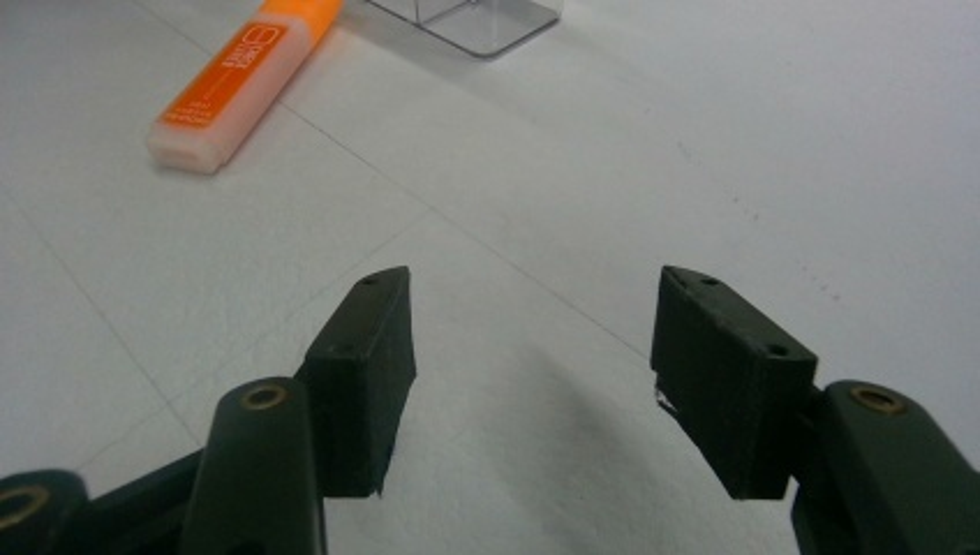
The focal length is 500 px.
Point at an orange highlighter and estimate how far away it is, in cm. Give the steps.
Position in the image: (243, 75)
Edges: (218, 54), (271, 103)
Size in the image = √((271 - 218)² + (103 - 54)²) = 72 px
True size ≈ 2.6 cm
Depth = focal length × true size / size in the image = 500 × 2.6 / 72 = 18.1 cm
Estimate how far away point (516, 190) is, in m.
0.174
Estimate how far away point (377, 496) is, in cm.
11.4
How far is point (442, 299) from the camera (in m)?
0.147
